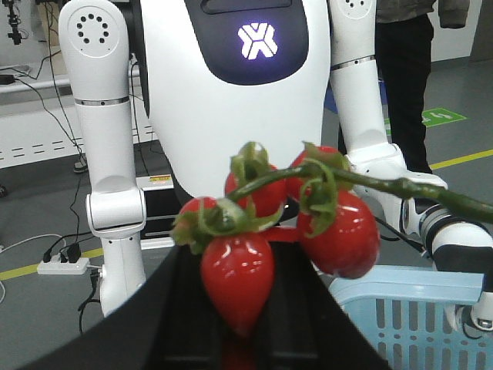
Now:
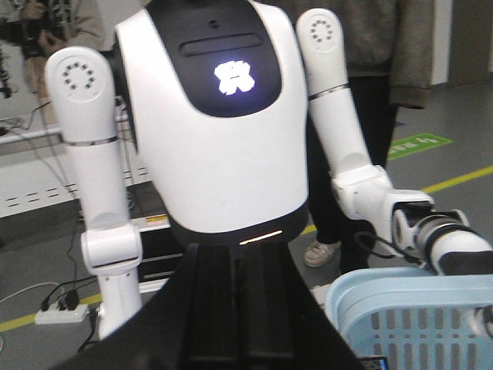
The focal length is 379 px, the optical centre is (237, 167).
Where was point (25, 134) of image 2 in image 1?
[32, 84]
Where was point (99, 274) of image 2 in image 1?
[102, 237]
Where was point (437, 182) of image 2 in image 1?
[446, 161]
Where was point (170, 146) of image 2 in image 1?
[183, 111]
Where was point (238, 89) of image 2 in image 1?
[260, 54]
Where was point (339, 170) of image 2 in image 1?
[354, 146]
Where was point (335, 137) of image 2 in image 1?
[356, 112]
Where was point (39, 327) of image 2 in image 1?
[41, 277]
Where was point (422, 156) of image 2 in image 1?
[434, 134]
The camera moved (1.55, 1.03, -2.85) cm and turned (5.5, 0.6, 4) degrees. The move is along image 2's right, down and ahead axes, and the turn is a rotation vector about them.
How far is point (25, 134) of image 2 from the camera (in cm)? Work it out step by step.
Match in image 1: (32, 84)
Lens distortion: small
With the camera's turn undone = (32, 84) rotated by (-5.5, -0.6, -4) degrees = (26, 135)
Parallax in x = 26 - 25 = 1 px, too small to triangulate
Estimated depth: about 185.4 cm
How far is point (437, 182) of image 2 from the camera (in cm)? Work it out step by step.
Match in image 1: (446, 161)
Lens distortion: small
With the camera's turn undone = (446, 161) rotated by (-5.5, -0.6, -4) degrees = (441, 183)
Parallax in x = 441 - 437 = 4 px, too small to triangulate
Estimated depth: about 261.5 cm
